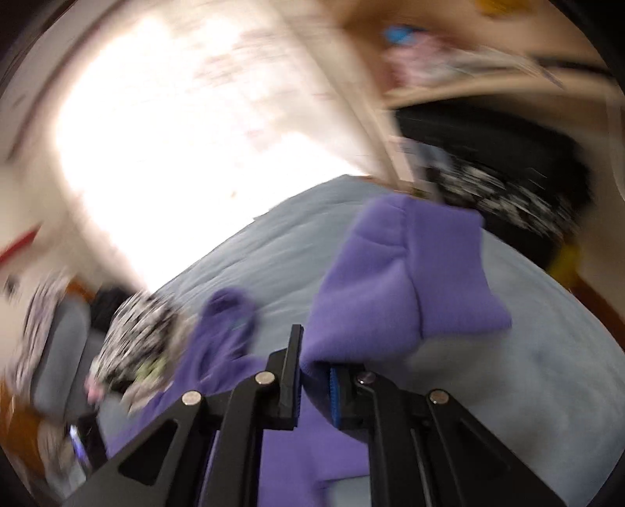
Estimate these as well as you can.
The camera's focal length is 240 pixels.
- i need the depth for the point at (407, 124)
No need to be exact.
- Roughly 728 millimeters
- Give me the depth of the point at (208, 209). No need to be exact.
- Roughly 1186 millimeters
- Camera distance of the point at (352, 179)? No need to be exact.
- Roughly 909 millimeters
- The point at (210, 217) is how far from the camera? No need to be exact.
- Roughly 1212 millimeters
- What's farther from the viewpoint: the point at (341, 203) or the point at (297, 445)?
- The point at (341, 203)
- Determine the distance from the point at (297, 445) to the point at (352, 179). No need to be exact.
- Roughly 901 millimeters
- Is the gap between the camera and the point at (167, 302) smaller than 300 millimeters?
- No
